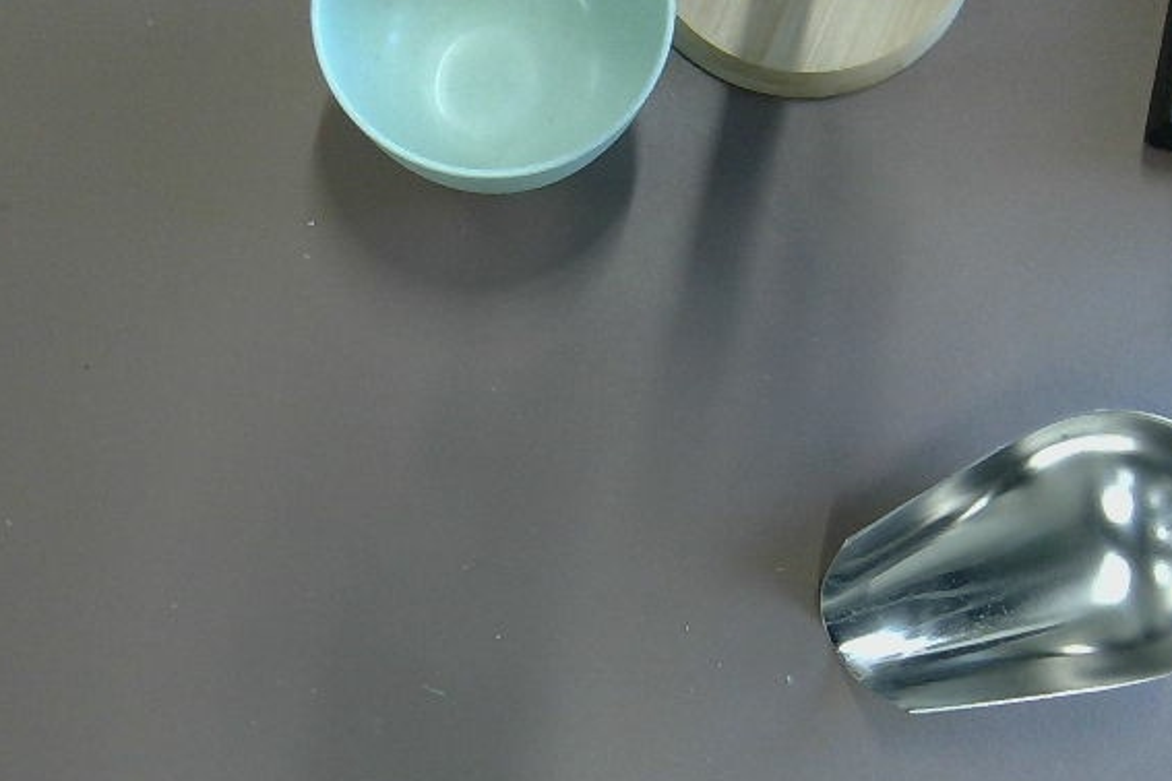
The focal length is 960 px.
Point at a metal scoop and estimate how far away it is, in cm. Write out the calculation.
Location: (1040, 577)
Opposite edges: (1001, 450), (1035, 698)
Size in pixels = sqrt((1035 - 1001)^2 + (698 - 450)^2) = 250 px
Actual size: about 9.3 cm
Distance = focal length * actual size / size in pixels = 960 * 9.3 / 250 = 35.7 cm
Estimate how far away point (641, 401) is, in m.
0.390
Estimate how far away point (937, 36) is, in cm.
40.6
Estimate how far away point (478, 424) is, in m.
0.390
